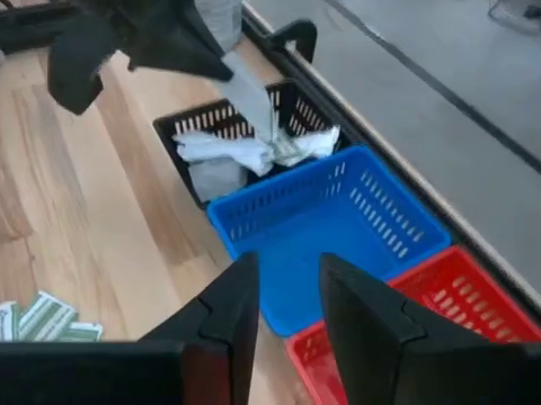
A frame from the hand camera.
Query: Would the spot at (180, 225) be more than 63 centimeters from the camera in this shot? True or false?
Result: false
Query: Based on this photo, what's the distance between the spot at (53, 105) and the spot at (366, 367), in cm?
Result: 45.0
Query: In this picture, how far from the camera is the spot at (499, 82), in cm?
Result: 208.4
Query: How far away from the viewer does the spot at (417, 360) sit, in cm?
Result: 5.5
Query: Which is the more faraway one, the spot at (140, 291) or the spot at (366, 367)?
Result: spot at (140, 291)
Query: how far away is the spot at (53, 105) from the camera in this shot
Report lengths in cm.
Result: 40.5
